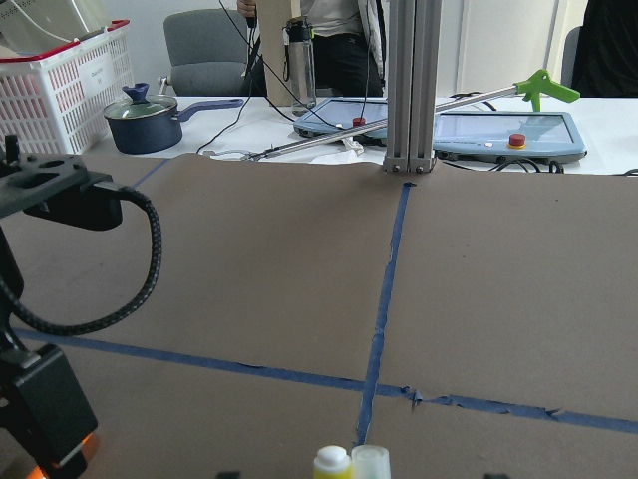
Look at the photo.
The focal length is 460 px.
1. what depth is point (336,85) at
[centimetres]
156.1
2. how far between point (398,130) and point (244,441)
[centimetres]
44.4
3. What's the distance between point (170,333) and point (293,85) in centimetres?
92.7
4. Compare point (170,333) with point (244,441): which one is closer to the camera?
point (244,441)
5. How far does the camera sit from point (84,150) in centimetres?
108.3
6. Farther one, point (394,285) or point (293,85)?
point (293,85)
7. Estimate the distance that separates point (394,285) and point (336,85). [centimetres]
123.9
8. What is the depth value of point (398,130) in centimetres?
62.3
